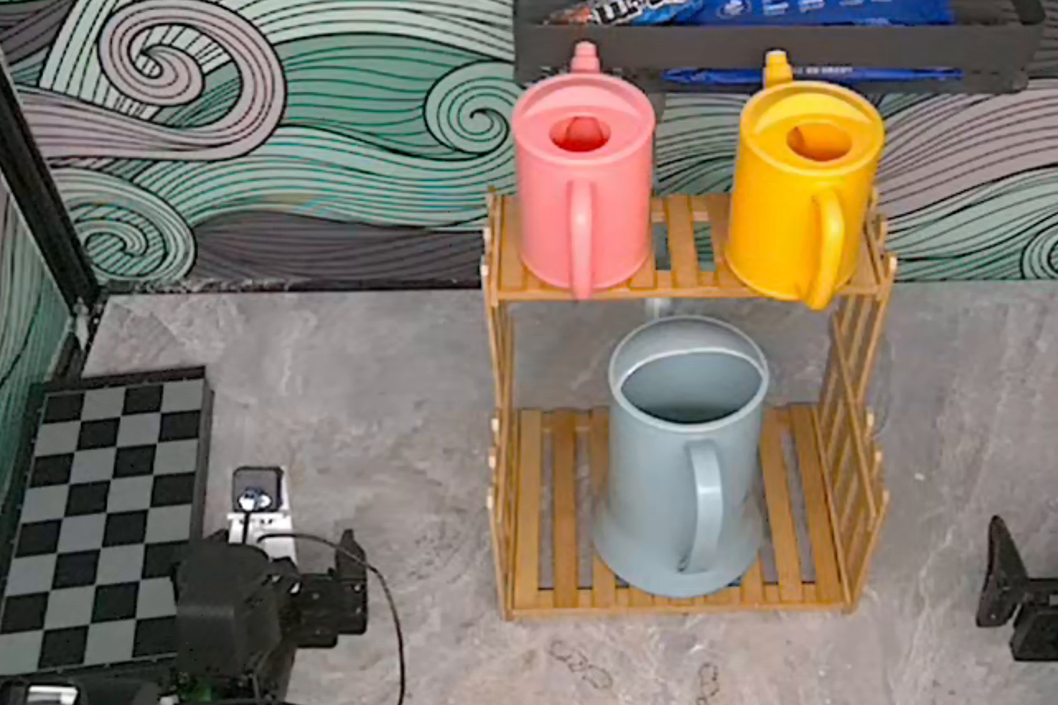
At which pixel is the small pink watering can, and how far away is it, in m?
(584, 147), 0.766 m
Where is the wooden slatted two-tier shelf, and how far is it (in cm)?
(826, 481), 105.5 cm
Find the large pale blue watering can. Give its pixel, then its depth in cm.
(688, 409), 84.6 cm
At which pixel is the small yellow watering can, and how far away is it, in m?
(803, 155), 0.759 m
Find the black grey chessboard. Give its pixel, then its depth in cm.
(117, 458), 105.4 cm
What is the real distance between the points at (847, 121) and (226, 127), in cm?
62.7
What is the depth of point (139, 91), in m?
1.10
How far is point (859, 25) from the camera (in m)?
0.92
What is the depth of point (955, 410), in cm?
114.1
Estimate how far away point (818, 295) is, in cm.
78.8
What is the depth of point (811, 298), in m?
0.80
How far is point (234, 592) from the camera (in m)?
0.73
